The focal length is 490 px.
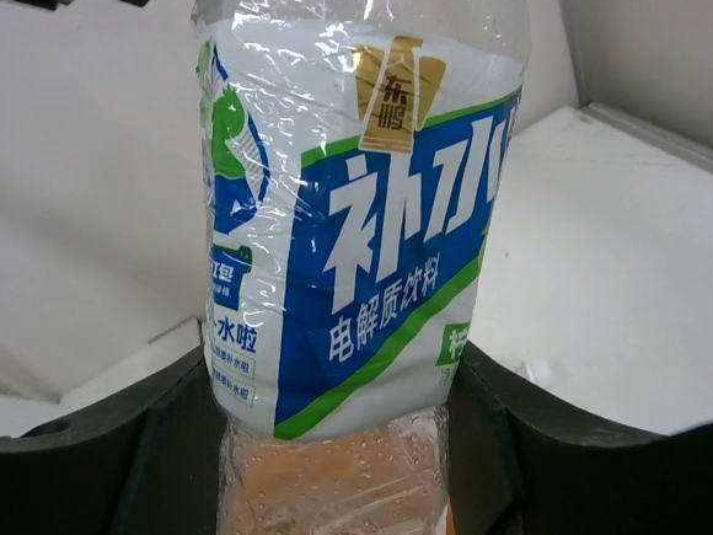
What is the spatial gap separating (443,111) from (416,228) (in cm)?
2.0

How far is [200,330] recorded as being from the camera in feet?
2.586

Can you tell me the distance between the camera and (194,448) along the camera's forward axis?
0.097m

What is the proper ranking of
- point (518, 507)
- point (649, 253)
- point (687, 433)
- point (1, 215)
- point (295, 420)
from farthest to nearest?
point (1, 215)
point (649, 253)
point (295, 420)
point (518, 507)
point (687, 433)

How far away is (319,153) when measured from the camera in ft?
0.244

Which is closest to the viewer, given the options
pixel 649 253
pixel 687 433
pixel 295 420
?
pixel 687 433

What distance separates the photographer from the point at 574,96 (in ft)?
2.632

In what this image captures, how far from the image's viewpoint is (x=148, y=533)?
0.075 metres

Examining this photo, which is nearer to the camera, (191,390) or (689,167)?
(191,390)

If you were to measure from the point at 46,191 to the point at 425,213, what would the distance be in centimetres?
69.9

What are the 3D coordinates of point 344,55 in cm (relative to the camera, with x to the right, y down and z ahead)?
(-0.2, -3.2, 7.4)

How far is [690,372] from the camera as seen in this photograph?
0.437 meters

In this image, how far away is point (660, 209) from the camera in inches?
22.36

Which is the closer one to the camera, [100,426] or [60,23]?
[100,426]

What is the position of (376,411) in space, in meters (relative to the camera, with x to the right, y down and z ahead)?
(0.004, 0.028, 0.094)

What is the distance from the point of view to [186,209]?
708 mm

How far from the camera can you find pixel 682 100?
64.2cm

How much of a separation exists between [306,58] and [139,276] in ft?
2.449

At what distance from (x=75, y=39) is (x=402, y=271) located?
63.4cm

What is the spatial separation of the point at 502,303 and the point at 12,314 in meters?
0.698

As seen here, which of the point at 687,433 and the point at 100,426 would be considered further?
the point at 100,426

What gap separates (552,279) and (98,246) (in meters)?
0.617

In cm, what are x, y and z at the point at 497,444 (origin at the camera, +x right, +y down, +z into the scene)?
(2.2, 2.8, 7.7)
